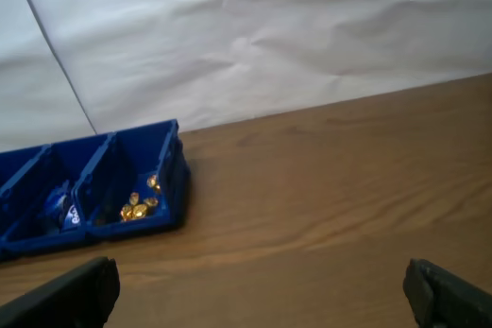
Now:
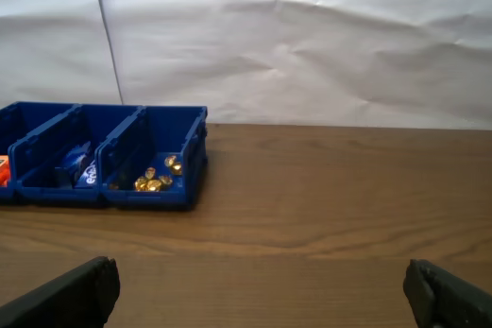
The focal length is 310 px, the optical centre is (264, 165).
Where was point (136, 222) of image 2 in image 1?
[129, 251]
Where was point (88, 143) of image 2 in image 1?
[66, 181]
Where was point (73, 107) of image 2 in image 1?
[42, 149]
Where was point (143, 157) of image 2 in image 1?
[124, 183]
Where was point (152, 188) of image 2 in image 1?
[139, 214]
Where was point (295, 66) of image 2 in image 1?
[256, 57]
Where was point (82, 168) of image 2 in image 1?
[65, 209]
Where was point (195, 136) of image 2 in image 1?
[169, 154]
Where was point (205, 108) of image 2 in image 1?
[175, 121]
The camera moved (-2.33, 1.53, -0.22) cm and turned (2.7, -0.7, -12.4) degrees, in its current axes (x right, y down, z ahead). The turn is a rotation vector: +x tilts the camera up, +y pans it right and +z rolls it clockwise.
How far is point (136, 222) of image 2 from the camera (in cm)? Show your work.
Match in image 1: (129, 251)
Lens distortion: small
Without the rotation = (129, 251) rotated by (-2.7, 0.7, 12.4) degrees = (115, 235)
Disparity in x = 115 − 136 = -21 px
Pixels from centre = 115 − 264 = -149 px
Depth = (focal length × move right − pixels from centre × move ahead) / disparity = (310 × (-2.33) − (-149) × (-0.22)) / (-21) = (-722.3 − 32.78) / (-21) = -755.08 / (-21) = 36.0 cm
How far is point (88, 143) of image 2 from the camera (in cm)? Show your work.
Match in image 1: (66, 181)
Lens distortion: small
Without the rotation = (66, 181) rotated by (-2.7, 0.7, 12.4) degrees = (71, 153)
Disparity in x = 71 − 88 = -17 px
Pixels from centre = 71 − 264 = -193 px
Depth = (focal length × move right − pixels from centre × move ahead) / disparity = (310 × (-2.33) − (-193) × (-0.22)) / (-17) = (-722.3 − 42.46) / (-17) = -764.76 / (-17) = 45.0 cm
